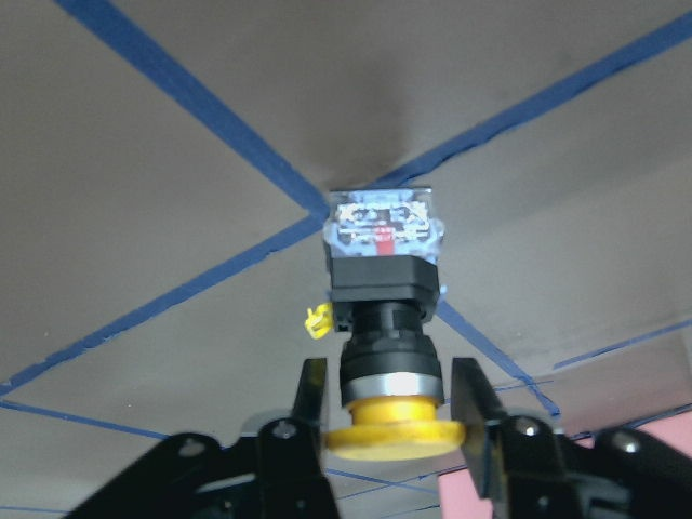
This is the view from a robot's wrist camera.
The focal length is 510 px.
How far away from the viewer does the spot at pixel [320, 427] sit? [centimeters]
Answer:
I'd estimate 12.1 centimeters.
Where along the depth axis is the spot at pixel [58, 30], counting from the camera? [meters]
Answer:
That's 0.122 meters.
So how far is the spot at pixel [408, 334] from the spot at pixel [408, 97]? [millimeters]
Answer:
That's roughly 70 millimeters.
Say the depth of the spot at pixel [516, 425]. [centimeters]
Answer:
About 10.8 centimeters.
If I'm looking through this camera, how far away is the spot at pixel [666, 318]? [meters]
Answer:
The spot at pixel [666, 318] sits about 0.310 meters away.
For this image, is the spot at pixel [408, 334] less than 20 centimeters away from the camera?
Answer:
yep
